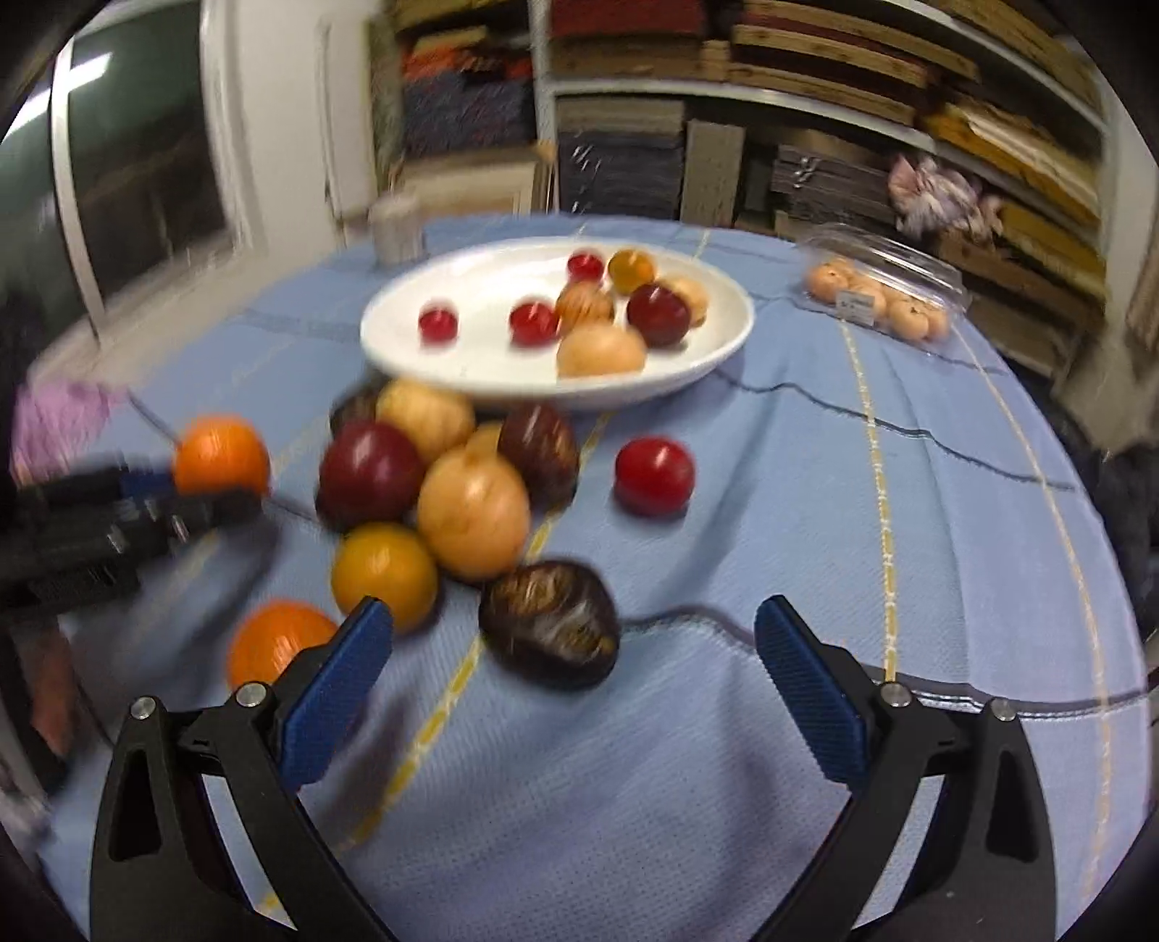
Carrying the dark wrinkled fruit at x=550, y=622 to the held orange at x=220, y=452 means a horizontal move to the left in the frame.
Sliding the dark wrinkled fruit at x=550, y=622 over to the held orange at x=220, y=452 would move it in the image in this vertical direction: up.
